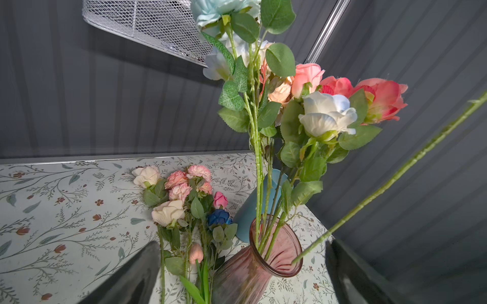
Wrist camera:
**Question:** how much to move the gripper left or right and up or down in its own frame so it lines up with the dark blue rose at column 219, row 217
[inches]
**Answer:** Move 2.5 in left and 10.3 in down.

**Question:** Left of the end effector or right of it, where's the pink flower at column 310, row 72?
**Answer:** Hmm, right.

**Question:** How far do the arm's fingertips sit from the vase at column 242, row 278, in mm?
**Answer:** It's 260 mm.

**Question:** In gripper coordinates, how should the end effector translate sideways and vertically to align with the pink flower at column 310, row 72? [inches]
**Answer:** The gripper should go 4.0 in right and 2.8 in up.

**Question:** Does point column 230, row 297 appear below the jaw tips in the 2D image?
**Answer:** Yes.

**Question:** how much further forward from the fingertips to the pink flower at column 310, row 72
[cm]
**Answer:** Estimated 22.0 cm.

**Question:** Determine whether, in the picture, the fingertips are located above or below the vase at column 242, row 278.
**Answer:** In the picture, the fingertips are above the vase at column 242, row 278.

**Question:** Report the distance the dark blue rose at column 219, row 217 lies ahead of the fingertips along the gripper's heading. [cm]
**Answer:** About 26.7 cm.

